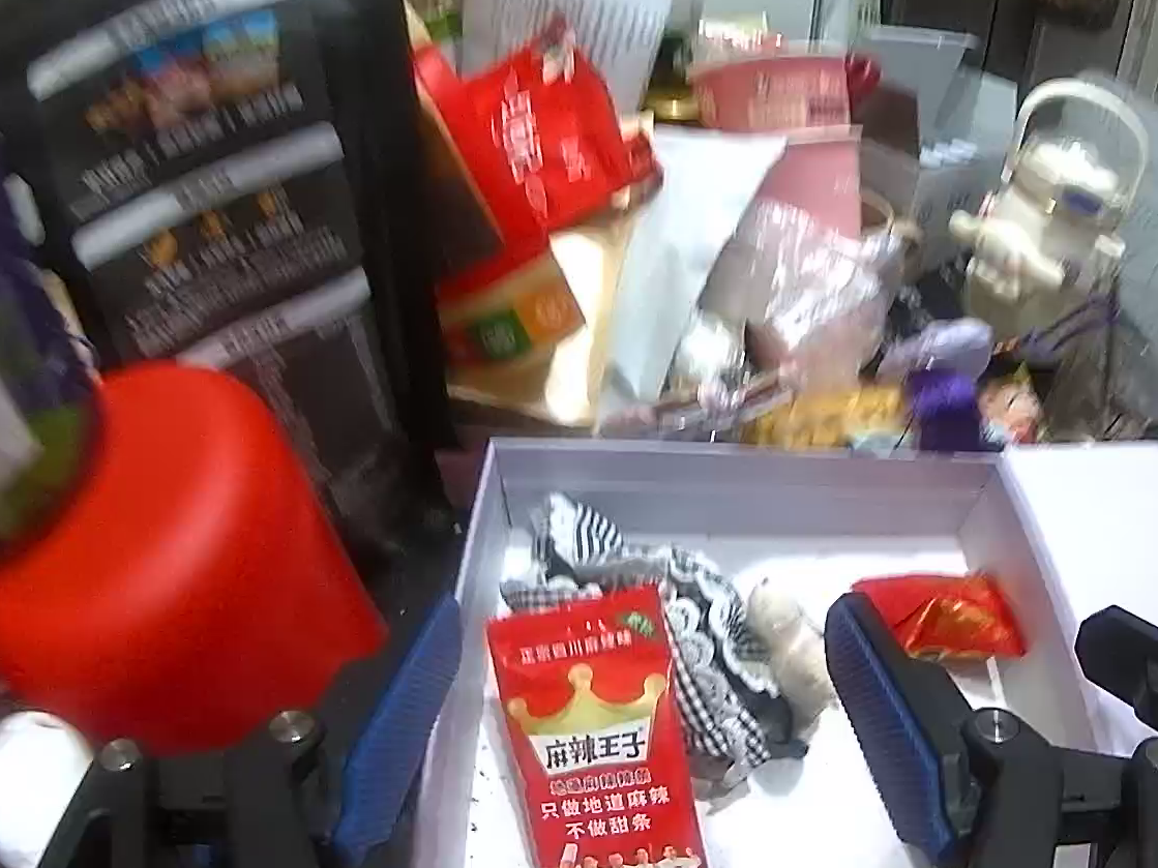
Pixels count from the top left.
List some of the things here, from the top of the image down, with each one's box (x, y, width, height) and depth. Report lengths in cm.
- red snack packet: [466, 20, 184, 213], 30.8 cm
- red snack packet: [413, 43, 171, 325], 21.7 cm
- black checkered cloth: [501, 492, 304, 295], 18.8 cm
- red snack packet: [853, 574, 173, 87], 22.2 cm
- small white figurine: [746, 581, 90, 150], 18.7 cm

